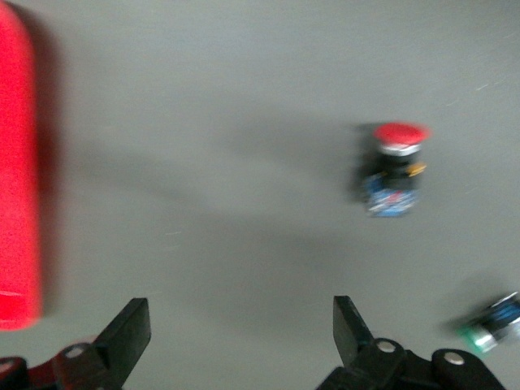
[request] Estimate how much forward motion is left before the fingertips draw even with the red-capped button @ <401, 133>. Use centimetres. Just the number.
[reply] 10.5
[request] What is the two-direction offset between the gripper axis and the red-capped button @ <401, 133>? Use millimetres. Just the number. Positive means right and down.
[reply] (+125, -107)
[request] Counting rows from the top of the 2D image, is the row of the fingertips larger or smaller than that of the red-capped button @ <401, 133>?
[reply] larger
